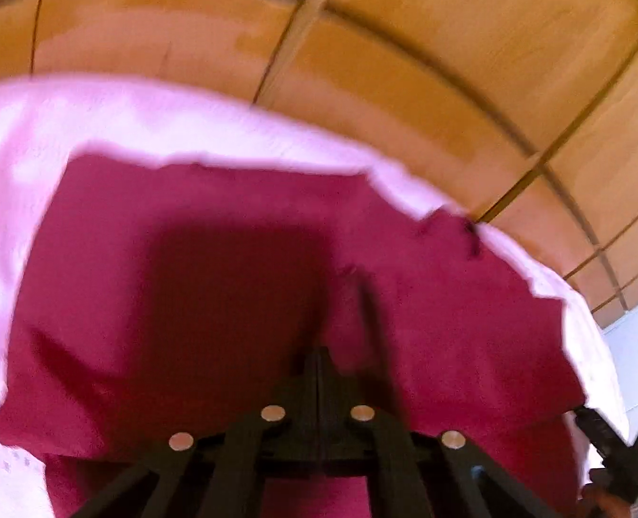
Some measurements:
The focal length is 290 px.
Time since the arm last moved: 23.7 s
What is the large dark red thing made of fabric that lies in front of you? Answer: A garment, possibly a shirt
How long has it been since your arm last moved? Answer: 23.7 s
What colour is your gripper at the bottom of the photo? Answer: Black
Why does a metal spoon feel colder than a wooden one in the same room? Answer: Metal conducts heat away from your hand faster than wood does.
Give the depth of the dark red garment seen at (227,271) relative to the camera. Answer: 13.9 centimetres from the camera.
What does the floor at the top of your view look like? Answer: It is an orange-brown floor divided into squares by dark lines.
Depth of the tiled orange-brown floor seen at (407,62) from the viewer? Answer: Looks like 31.0 centimetres.
